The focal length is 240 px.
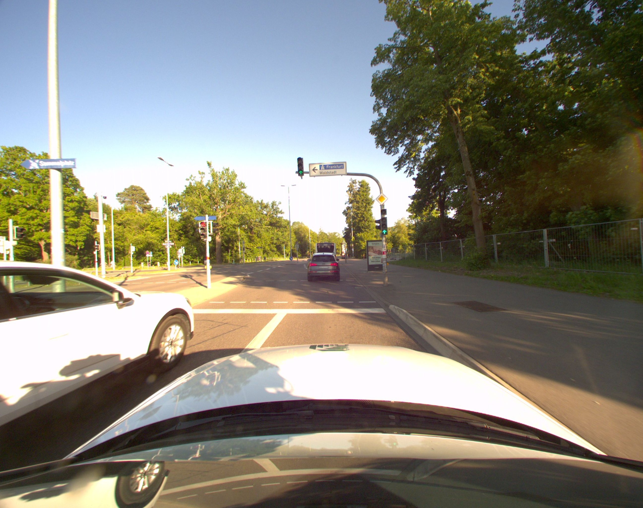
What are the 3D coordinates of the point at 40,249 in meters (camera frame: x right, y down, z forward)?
(-54.51, -0.61, 45.86)

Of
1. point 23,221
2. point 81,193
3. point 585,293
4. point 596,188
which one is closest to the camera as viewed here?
point 585,293

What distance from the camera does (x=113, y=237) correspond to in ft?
162

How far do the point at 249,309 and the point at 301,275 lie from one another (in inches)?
416

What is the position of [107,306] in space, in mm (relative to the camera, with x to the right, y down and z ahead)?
(-2183, 532, 2406)

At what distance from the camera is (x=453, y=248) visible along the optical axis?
77.3ft

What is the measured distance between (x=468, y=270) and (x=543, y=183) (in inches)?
216

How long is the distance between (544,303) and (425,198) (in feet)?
70.9

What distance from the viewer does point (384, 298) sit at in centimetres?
830

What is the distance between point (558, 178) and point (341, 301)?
12644mm

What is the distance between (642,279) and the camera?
6.74 metres

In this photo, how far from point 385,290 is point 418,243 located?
22.6 m

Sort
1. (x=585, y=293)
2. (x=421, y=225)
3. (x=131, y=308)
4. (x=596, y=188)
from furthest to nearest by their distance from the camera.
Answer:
1. (x=421, y=225)
2. (x=596, y=188)
3. (x=585, y=293)
4. (x=131, y=308)

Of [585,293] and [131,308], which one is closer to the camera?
[131,308]

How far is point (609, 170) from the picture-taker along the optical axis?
9.32 metres

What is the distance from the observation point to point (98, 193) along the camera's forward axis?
54.9ft

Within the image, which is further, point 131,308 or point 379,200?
point 379,200

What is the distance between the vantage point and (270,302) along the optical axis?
778cm

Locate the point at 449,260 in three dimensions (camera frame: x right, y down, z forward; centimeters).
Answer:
(1058, 66, 2066)

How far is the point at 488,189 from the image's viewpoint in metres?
19.8

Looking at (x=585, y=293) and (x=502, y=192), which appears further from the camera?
(x=502, y=192)

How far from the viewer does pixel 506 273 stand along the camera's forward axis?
11189 mm

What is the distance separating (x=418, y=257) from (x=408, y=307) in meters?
23.9
